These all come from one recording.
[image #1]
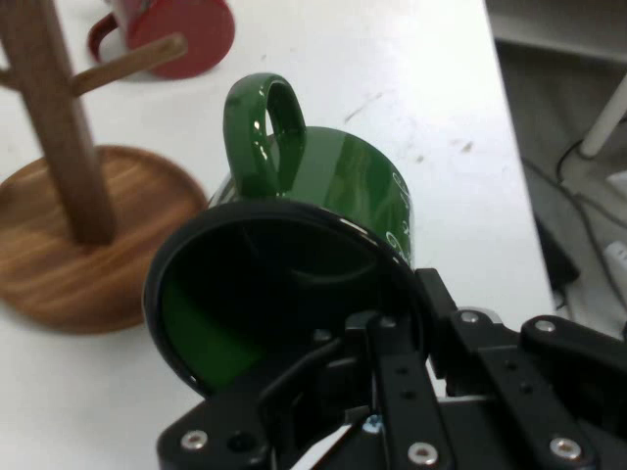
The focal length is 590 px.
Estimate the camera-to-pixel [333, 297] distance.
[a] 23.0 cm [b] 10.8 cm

a

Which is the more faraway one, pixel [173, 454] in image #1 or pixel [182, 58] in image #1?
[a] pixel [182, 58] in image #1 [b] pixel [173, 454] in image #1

a

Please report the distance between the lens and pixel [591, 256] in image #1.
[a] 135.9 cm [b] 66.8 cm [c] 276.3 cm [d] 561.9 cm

a

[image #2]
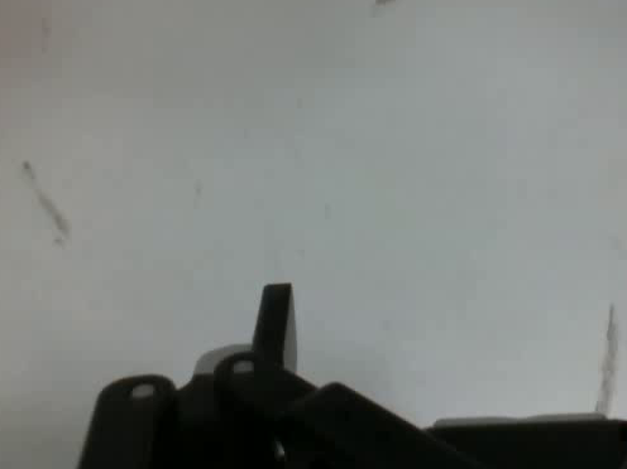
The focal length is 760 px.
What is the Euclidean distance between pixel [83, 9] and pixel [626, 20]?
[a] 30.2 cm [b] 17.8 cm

a

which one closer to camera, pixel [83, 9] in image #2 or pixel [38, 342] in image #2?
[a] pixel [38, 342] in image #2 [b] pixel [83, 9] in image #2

a

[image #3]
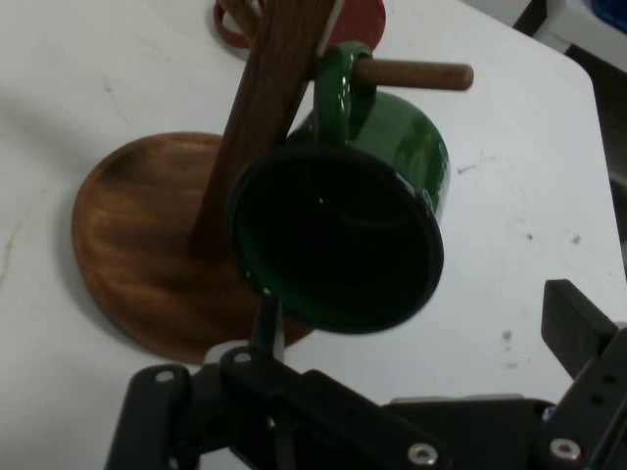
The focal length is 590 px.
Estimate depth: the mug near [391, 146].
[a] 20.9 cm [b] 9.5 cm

a

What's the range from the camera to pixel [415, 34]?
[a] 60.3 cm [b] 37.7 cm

a

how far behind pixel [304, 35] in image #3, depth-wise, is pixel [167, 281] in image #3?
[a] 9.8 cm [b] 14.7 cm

a

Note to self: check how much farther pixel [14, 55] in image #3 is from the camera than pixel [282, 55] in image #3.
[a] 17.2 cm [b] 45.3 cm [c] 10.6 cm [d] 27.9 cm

a

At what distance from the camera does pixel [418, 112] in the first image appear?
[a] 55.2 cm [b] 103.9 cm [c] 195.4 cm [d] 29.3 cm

a

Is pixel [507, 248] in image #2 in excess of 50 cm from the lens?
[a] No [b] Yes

a

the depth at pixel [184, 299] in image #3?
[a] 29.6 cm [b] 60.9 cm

a

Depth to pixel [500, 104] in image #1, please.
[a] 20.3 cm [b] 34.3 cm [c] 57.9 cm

c

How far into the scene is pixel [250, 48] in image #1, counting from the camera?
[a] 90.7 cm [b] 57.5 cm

b

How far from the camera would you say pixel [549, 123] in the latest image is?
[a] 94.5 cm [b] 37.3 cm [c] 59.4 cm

c

